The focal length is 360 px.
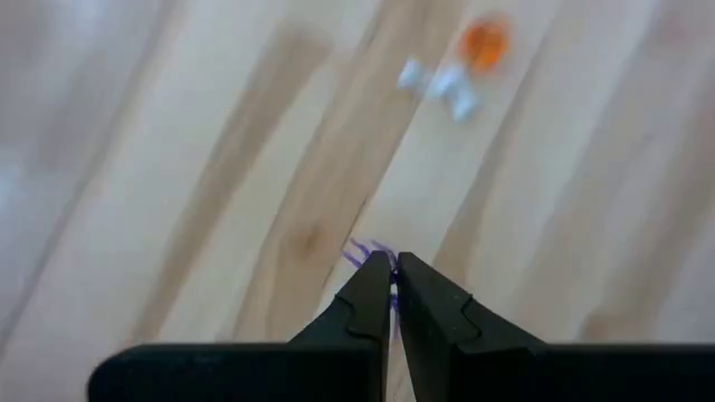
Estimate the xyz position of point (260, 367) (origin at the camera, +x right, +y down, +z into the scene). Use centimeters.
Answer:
(-1.0, 1.6, 3.5)

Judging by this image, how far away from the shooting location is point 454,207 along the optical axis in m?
0.19

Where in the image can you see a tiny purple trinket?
(363,252)

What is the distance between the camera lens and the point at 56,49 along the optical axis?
0.19 meters

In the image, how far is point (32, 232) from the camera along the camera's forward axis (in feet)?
0.62

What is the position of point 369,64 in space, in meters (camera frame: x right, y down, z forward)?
(0.004, -0.074, 0.190)

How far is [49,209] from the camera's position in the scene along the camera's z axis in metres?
0.19

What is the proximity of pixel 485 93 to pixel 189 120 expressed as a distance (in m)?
0.16

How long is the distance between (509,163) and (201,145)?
6.45 inches

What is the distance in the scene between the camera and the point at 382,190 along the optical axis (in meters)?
0.19

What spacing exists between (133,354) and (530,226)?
19.6 cm

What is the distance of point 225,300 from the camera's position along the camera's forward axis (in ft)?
0.63

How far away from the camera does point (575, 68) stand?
192 millimetres

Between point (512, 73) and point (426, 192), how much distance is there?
0.257ft

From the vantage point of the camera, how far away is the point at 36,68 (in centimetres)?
18.7
